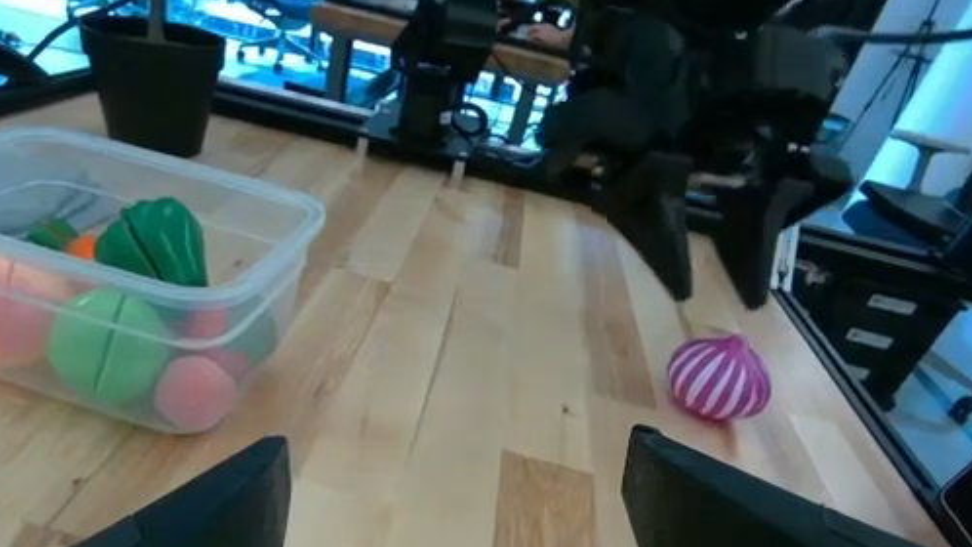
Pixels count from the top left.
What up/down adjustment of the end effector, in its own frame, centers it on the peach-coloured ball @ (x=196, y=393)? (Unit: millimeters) Down by 50 millimeters.
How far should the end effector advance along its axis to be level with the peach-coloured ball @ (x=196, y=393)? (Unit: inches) About 5.6 inches.
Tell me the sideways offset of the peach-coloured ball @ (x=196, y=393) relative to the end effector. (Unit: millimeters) Left by 93 millimeters.
